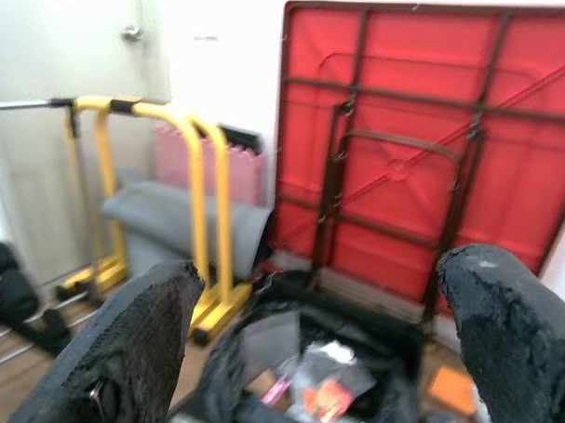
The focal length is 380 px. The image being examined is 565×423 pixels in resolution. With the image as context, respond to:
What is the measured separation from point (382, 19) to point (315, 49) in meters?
0.20

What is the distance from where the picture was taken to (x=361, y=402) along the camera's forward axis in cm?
89.6

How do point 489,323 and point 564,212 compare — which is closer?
point 489,323

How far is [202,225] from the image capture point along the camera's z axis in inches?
46.35

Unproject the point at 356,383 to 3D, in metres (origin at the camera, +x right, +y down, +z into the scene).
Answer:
(0.176, 0.407, 0.894)

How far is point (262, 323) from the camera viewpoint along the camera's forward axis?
3.043 ft

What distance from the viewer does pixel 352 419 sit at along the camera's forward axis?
865mm

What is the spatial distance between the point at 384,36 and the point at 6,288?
104.4 centimetres

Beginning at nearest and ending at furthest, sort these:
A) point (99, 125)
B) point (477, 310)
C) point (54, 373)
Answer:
1. point (54, 373)
2. point (477, 310)
3. point (99, 125)

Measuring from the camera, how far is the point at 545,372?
0.06m

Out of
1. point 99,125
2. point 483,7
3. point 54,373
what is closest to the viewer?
point 54,373

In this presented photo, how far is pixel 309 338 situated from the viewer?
992 mm

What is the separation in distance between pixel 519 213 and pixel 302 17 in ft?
2.55

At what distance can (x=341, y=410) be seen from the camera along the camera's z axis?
877mm

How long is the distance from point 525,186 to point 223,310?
3.179ft

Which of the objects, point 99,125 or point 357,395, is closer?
point 357,395

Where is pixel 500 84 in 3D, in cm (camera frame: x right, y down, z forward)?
(50.5, -29.6, 86.6)

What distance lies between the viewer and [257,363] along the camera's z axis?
0.94 metres

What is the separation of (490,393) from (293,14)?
1156 mm

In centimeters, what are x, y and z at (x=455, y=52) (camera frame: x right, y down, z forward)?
(41.2, -37.8, 88.8)

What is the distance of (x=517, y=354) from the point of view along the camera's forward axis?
0.07 meters
